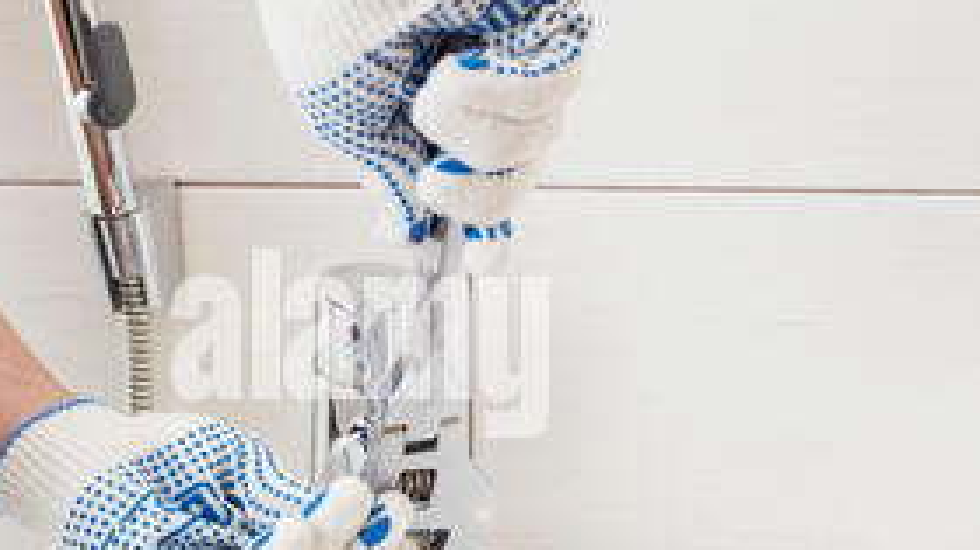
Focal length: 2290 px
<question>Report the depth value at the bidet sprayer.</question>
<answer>Around 1.044m.</answer>
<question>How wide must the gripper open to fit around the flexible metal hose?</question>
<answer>Around 0.014m.</answer>
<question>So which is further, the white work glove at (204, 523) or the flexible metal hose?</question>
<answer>The flexible metal hose.</answer>
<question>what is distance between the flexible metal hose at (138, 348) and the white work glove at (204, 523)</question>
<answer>Around 0.169m.</answer>
